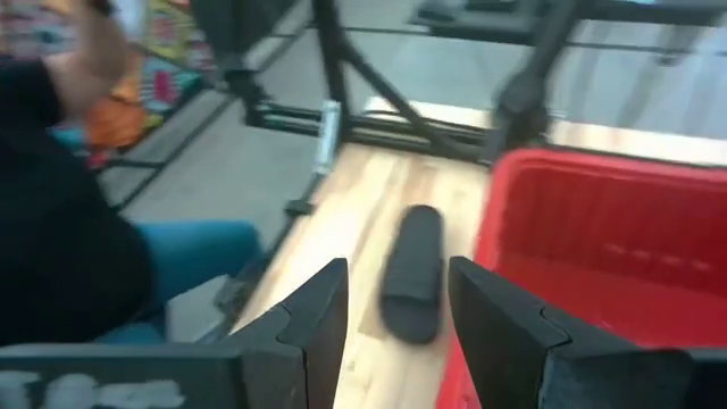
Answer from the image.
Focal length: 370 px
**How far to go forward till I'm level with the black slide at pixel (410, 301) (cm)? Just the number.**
35.1

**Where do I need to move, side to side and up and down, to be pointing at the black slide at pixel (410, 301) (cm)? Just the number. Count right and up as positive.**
[5.4, -25.5]

